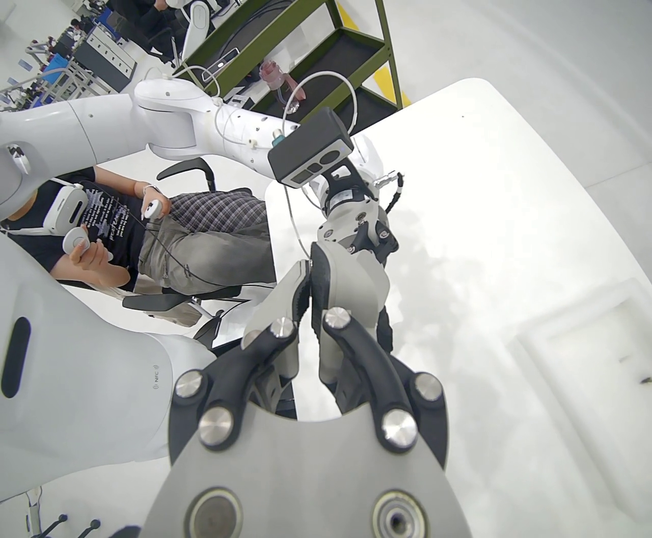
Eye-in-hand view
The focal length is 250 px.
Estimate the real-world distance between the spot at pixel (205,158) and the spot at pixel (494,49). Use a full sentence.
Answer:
In the real scene, the spot at pixel (205,158) and the spot at pixel (494,49) are separated by 2060 millimetres, point to point.
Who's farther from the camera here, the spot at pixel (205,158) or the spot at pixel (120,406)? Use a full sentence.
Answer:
Between the spot at pixel (205,158) and the spot at pixel (120,406), the one lying at greater depth is the spot at pixel (205,158).
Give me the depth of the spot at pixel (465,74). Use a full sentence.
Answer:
The distance from the camera to the spot at pixel (465,74) is 1203 millimetres.
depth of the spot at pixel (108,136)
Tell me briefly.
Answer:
The spot at pixel (108,136) sits 335 millimetres from the camera.
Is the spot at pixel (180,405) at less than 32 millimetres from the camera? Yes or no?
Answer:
no
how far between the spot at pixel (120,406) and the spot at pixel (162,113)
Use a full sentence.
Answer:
The real-world distance between the spot at pixel (120,406) and the spot at pixel (162,113) is approximately 429 millimetres.
